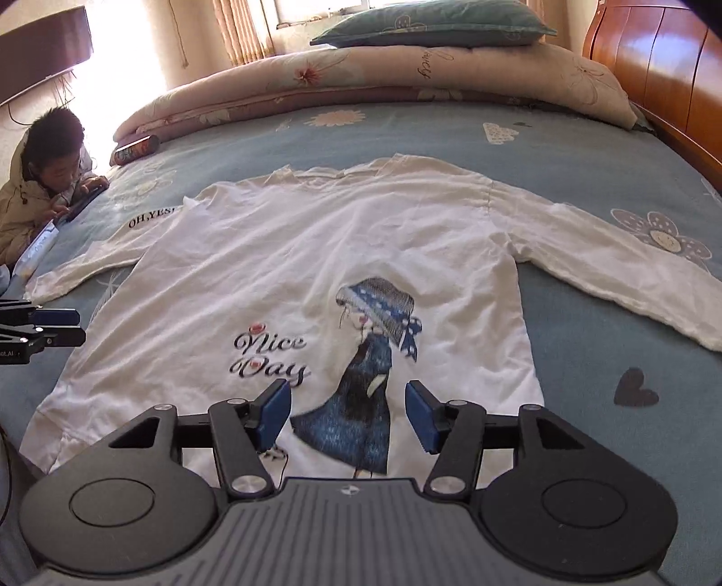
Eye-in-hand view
The distance from the camera to the spot at pixel x=83, y=217 is 64.9 cm.
Checking the spot at pixel x=370, y=332 against the spot at pixel x=423, y=177, the farther from the camera turns out to be the spot at pixel x=423, y=177.
The depth at the spot at pixel x=219, y=172 is 57.9 cm.
